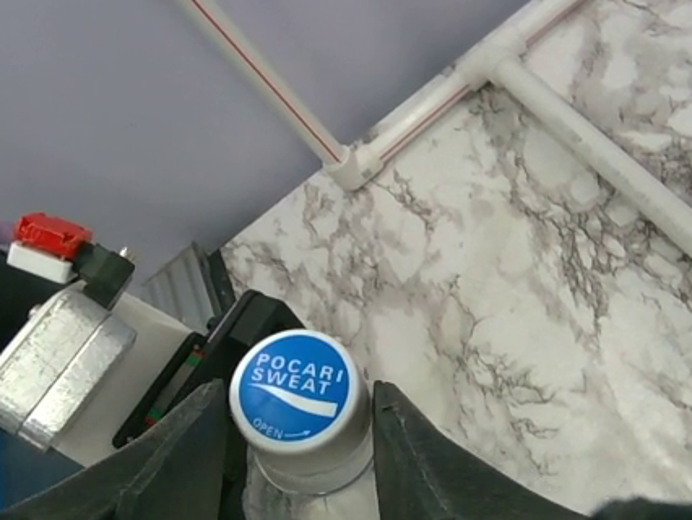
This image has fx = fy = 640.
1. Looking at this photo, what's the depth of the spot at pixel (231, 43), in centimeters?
~55.2 cm
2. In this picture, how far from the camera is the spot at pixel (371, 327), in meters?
~0.610 m
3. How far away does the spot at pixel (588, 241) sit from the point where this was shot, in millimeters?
~536 mm
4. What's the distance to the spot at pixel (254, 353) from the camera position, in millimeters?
~142 mm
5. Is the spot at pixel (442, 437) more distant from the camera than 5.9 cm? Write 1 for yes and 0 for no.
1
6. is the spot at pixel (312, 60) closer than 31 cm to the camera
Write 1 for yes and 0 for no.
0
